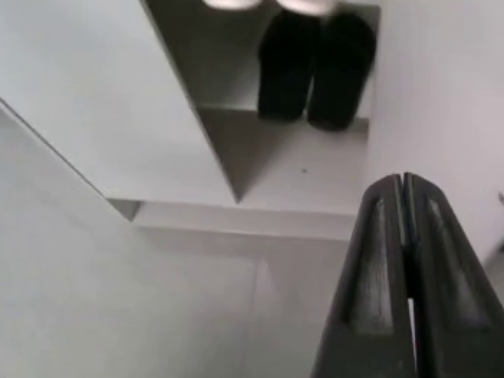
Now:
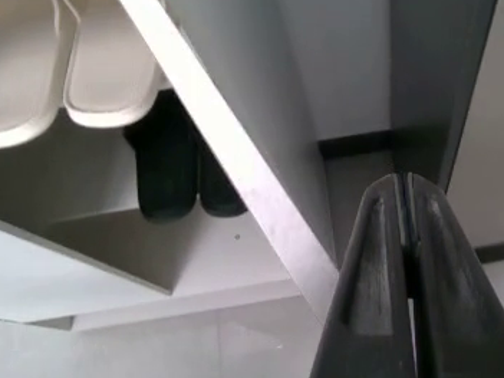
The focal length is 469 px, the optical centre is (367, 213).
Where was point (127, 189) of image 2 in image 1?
[249, 91]
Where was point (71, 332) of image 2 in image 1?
[130, 224]
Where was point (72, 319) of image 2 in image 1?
[138, 207]
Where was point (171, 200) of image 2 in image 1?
[283, 107]
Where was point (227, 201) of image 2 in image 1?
[330, 118]
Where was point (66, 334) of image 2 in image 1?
[126, 224]
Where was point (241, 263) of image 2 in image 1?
[306, 189]
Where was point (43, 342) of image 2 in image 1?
[107, 223]
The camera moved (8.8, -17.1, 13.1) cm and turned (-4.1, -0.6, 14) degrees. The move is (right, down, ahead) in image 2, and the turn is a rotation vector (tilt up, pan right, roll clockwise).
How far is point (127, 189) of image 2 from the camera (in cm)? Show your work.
In image 1: (249, 91)
Lens distortion: small
Without the rotation = (249, 91) rotated by (4.1, 0.6, -14) degrees = (221, 88)
Disparity in y = 88 − 189 = -101 px
Pixels from centre = 88 − 213 = -125 px
Depth = (focal length × move down − pixels from centre × move ahead) / disparity = (469 × (-17.1) − (-125) × 13.1) / (-101) = (-8019.9 − (-1637.5)) / (-101) = -6382.4 / (-101) = 63.2 cm
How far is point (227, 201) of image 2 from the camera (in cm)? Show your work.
In image 1: (330, 118)
Lens distortion: small
Without the rotation = (330, 118) rotated by (4.1, 0.6, -14) degrees = (308, 94)
Disparity in y = 94 − 201 = -107 px
Pixels from centre = 94 − 213 = -119 px
Depth = (focal length × move down − pixels from centre × move ahead) / disparity = (469 × (-17.1) − (-119) × 13.1) / (-107) = (-8019.9 − (-1558.9)) / (-107) = -6461 / (-107) = 60.4 cm
